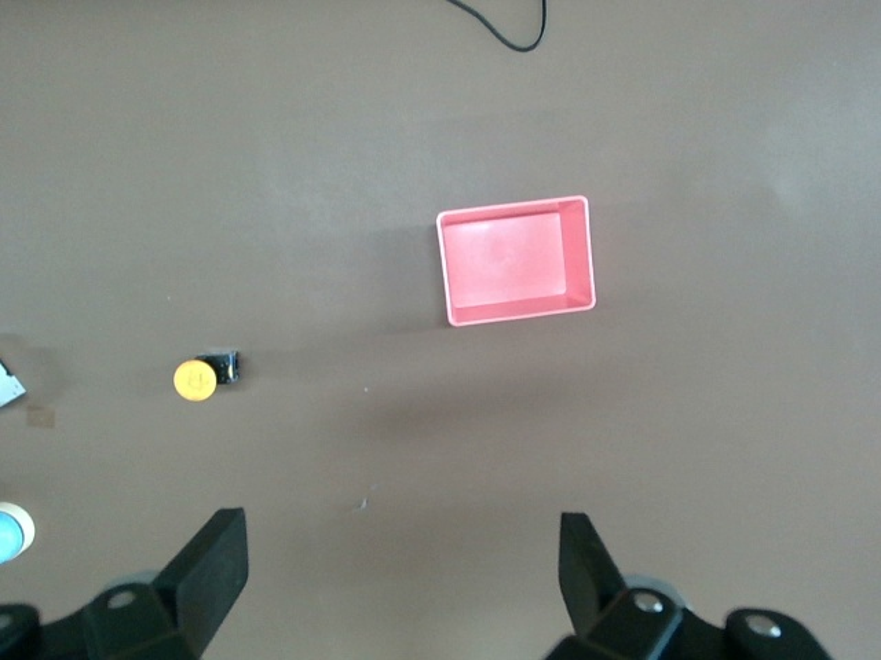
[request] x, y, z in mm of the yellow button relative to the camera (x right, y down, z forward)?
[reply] (-232, 42, 494)
